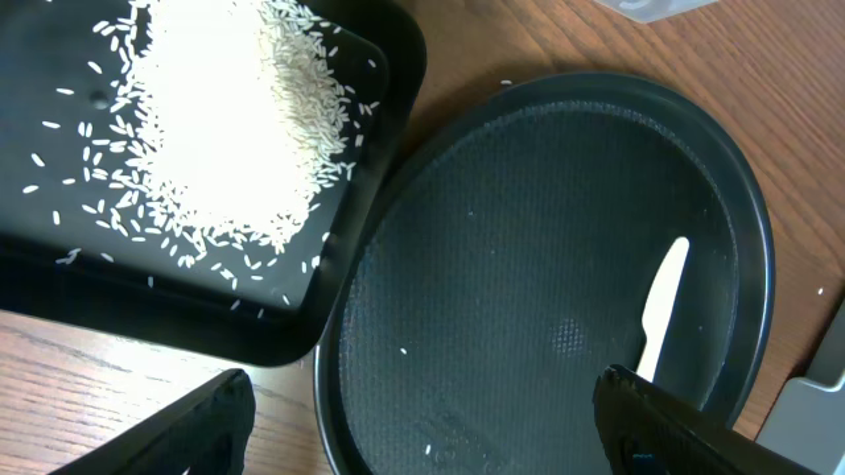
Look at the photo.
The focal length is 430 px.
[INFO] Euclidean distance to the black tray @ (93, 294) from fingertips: 20 centimetres
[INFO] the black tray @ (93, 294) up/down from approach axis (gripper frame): 4 centimetres down
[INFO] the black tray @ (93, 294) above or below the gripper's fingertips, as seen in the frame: above
